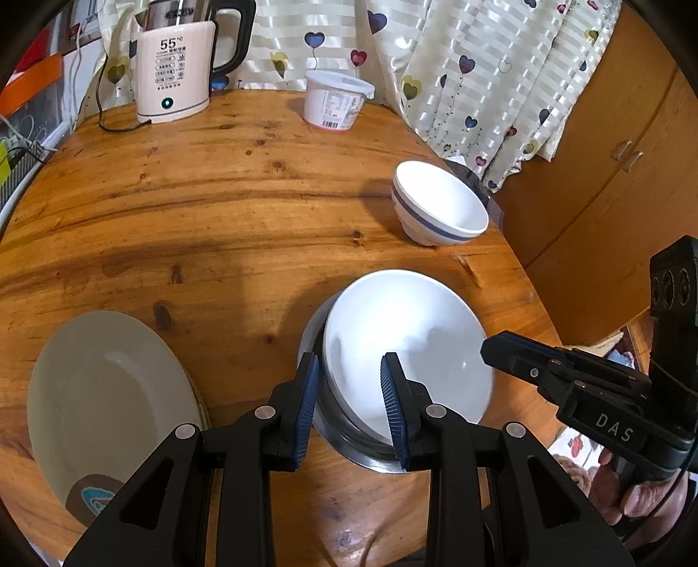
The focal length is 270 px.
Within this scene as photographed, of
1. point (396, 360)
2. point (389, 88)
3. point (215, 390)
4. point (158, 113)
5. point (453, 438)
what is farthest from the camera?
point (389, 88)

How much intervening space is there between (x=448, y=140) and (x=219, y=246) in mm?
908

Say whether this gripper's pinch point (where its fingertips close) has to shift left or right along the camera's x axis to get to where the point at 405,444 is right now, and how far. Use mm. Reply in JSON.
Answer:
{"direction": "right", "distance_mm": 17}

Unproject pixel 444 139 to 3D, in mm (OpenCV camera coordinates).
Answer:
(347, -544, 795)

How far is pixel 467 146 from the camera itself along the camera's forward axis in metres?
0.813

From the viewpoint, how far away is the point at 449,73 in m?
0.560

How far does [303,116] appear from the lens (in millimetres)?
389

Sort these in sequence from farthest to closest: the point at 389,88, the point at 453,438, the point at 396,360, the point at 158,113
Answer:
the point at 389,88, the point at 158,113, the point at 396,360, the point at 453,438

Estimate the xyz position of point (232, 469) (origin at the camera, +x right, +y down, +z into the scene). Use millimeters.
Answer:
(-29, 44, 52)

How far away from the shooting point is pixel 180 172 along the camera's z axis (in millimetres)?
249

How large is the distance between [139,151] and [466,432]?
0.446 metres

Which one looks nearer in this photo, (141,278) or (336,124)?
(141,278)

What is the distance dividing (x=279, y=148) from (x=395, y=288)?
0.912 feet

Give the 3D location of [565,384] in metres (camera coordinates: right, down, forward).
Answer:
(0.101, 0.043, 0.088)

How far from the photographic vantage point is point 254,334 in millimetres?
186

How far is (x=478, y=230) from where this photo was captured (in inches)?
9.73

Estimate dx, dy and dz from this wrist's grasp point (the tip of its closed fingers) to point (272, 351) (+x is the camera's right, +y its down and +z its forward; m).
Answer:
(-0.053, 0.007, 0.052)

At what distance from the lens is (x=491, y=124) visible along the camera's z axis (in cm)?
69.3

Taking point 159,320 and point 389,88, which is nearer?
point 159,320

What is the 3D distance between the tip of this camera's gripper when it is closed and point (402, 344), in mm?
53

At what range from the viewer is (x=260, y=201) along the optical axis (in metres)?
0.256

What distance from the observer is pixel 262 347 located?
0.183 m

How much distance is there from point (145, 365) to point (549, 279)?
1118 millimetres

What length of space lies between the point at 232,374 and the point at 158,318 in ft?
0.244

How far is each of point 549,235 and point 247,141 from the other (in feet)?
3.267

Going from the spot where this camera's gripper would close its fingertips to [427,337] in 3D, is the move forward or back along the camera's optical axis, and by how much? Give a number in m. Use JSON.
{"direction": "forward", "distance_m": 0.040}

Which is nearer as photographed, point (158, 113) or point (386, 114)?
point (158, 113)
